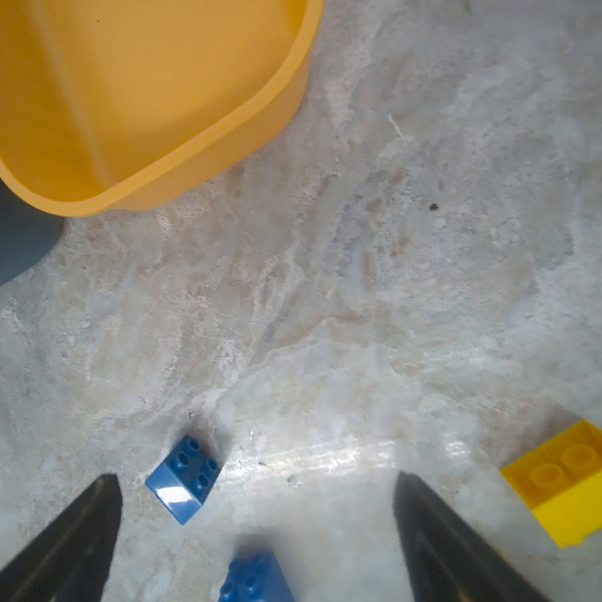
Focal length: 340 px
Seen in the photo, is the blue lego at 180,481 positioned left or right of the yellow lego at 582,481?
Left.
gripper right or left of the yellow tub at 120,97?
Right.
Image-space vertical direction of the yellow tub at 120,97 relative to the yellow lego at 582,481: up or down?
Up.
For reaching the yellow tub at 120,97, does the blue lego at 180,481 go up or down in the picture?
Up.
